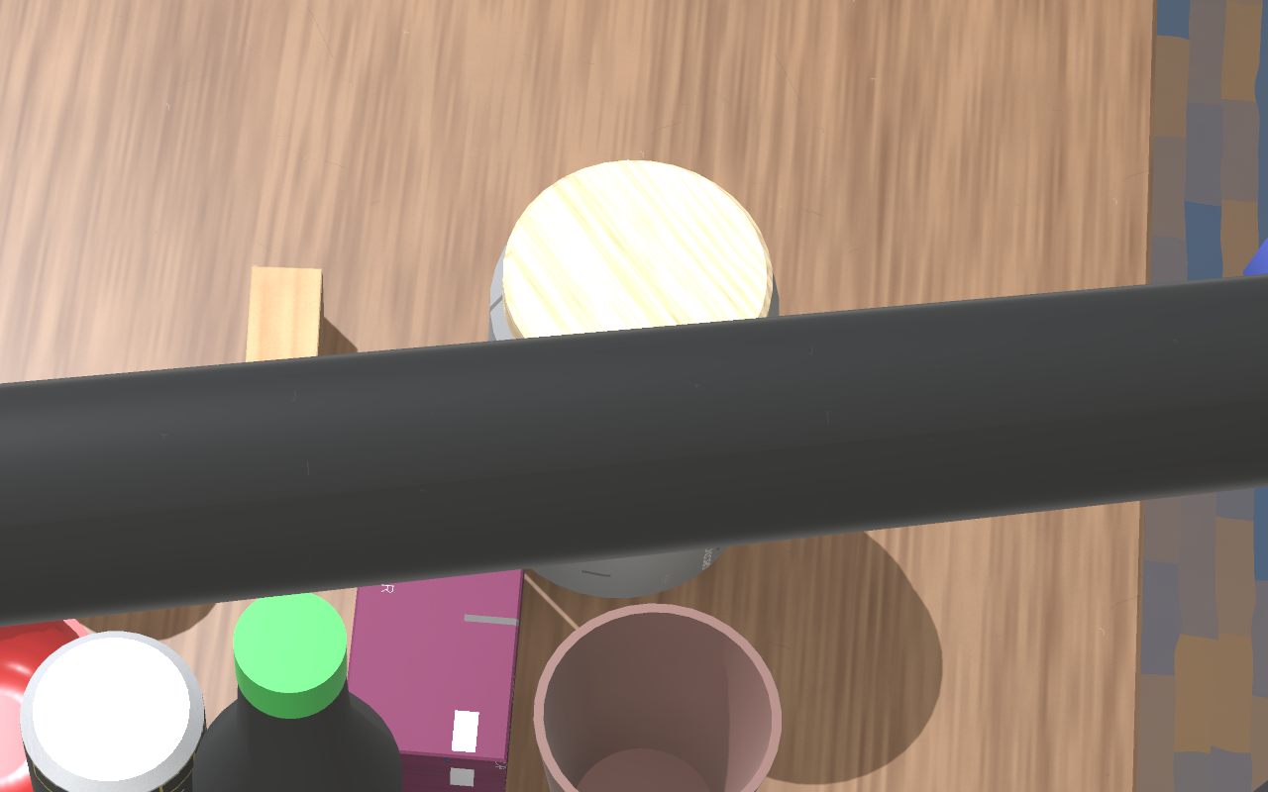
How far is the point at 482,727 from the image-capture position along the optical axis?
4.026 ft

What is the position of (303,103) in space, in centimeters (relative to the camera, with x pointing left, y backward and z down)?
(11.7, -139.1, -10.4)

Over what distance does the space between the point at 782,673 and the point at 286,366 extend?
542 millimetres

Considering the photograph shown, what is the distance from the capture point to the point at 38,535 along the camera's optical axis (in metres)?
0.743

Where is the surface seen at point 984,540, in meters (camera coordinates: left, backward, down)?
(-0.118, -1.324, 0.049)

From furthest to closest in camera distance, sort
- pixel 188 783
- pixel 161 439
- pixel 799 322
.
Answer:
pixel 188 783 → pixel 799 322 → pixel 161 439

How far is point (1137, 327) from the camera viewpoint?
0.839 m

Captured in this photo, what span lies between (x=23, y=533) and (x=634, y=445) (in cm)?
12.6

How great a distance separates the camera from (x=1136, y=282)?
1.375 metres

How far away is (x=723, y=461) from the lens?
2.614 ft

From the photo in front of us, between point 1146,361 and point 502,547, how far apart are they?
0.148 metres

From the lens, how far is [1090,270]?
1376mm

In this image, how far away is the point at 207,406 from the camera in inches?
29.96

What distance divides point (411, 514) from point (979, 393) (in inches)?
5.00

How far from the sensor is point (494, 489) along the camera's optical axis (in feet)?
2.553

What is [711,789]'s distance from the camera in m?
1.269

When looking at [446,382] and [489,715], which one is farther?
[489,715]

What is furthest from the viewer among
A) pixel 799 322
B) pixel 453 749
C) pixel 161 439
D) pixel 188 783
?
pixel 453 749

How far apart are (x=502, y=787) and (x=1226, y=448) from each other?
0.444 m

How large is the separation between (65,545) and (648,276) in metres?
0.471

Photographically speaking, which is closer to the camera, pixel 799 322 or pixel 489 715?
pixel 799 322

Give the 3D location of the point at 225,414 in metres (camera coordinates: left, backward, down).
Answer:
(0.079, -0.761, 0.004)

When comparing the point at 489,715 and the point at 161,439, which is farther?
the point at 489,715
